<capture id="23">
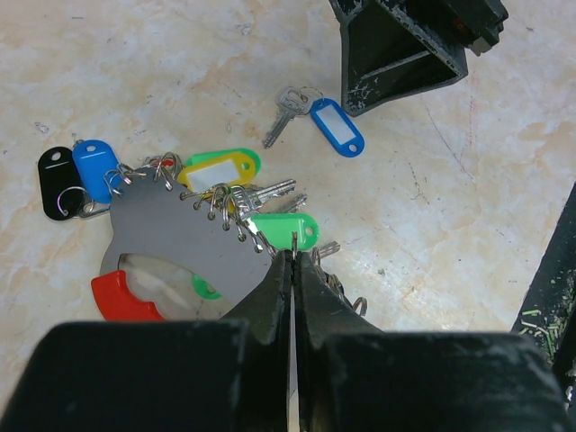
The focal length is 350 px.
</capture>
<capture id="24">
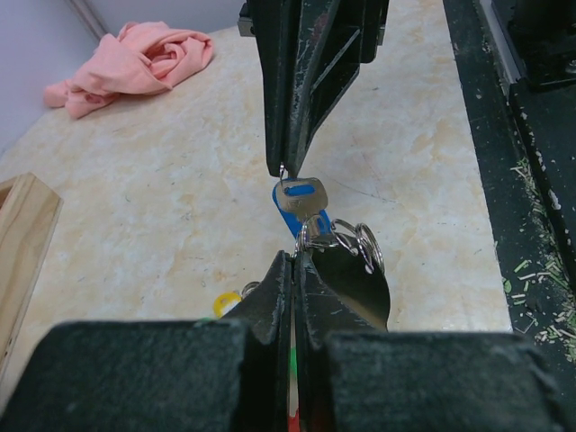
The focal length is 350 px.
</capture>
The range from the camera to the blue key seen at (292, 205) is 16.2 cm.
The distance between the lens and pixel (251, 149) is 38.8 cm.
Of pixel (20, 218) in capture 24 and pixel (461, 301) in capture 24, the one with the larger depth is pixel (20, 218) in capture 24.
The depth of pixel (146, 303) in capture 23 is 19.2 cm.
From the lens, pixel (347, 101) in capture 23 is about 21.5 cm away.
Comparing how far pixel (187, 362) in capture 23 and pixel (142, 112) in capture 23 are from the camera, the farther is pixel (142, 112) in capture 23.
